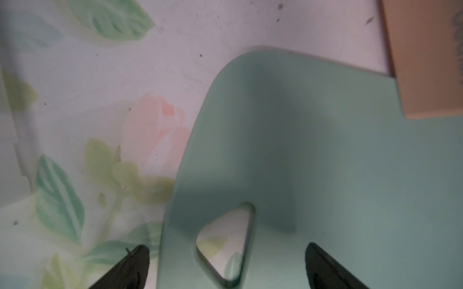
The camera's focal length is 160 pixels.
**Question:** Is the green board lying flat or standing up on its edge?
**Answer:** It is lying flat.

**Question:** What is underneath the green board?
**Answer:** A pale surface with a floral and leaf pattern is underneath it.

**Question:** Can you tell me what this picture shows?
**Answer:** It shows a close, slightly blurry view of a muted green board with a rounded corner and a small cut-out hole, lying on a pale floral surface, with part of a brown object at the top right and two dark gripper tips at the bottom edge.

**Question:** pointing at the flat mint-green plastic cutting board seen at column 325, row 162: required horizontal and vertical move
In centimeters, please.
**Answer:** Right: 6.6 cm, up: 3.1 cm.

